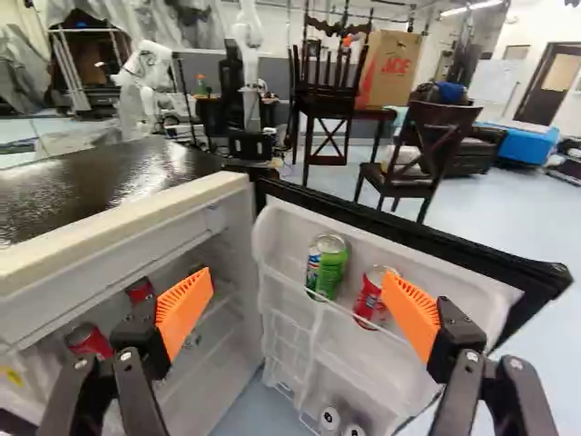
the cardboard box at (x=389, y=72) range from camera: 6.9 feet
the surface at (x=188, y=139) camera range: 7.2 feet
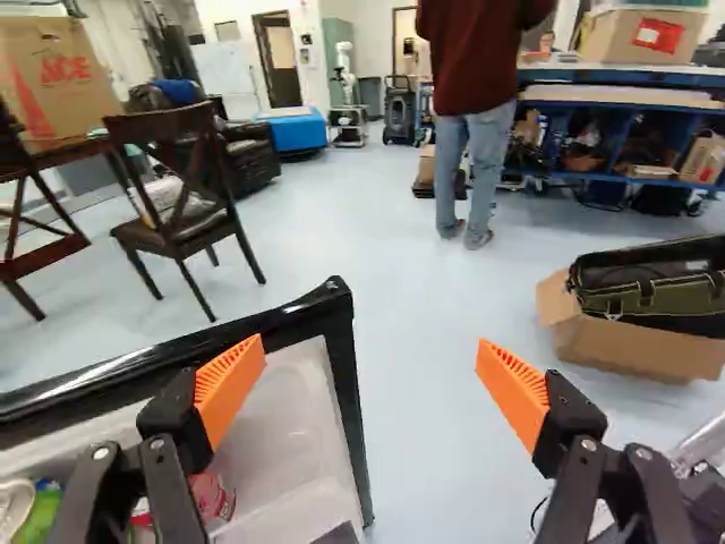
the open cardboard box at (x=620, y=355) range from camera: 3.2 feet
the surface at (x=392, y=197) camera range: 8.5 feet
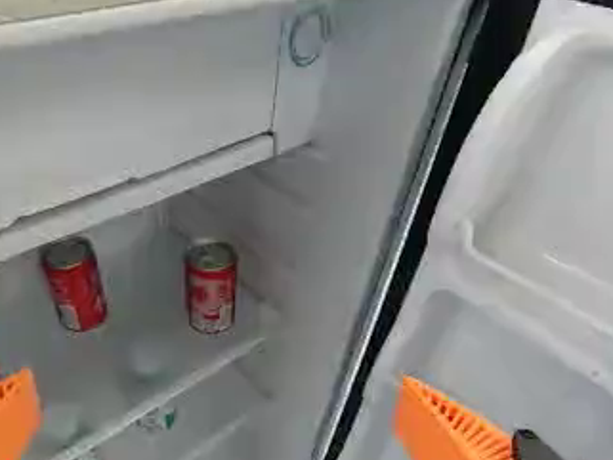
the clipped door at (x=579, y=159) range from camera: 0.9 feet
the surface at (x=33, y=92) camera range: 0.7 feet
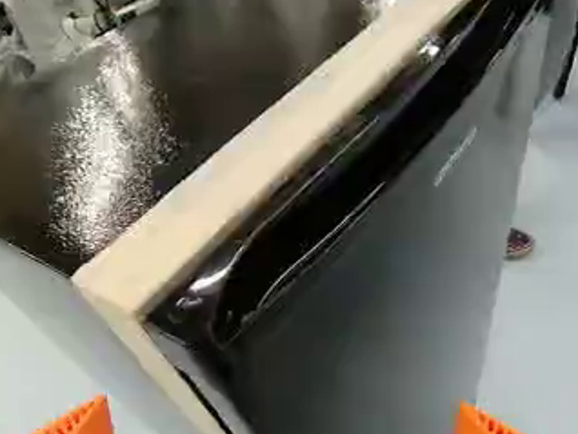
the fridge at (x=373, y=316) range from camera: 0.9 feet
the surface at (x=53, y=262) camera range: 0.7 feet
